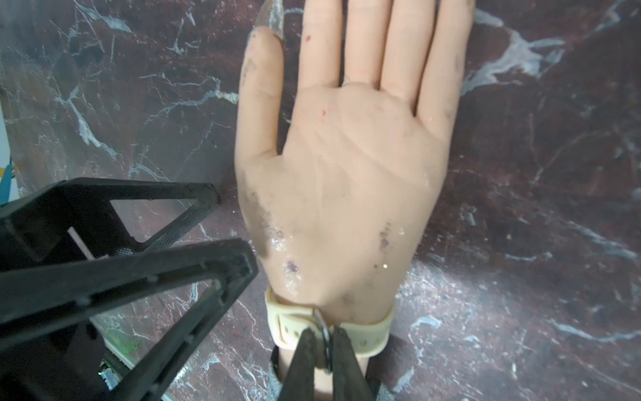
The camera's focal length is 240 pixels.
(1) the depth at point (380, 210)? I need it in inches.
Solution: 3.6in
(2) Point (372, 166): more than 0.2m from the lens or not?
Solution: No
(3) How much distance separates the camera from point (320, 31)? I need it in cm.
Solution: 9.9cm
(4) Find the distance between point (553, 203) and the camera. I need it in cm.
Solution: 9.6cm
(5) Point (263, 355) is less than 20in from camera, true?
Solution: Yes
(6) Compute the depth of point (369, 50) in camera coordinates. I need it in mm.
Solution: 96mm
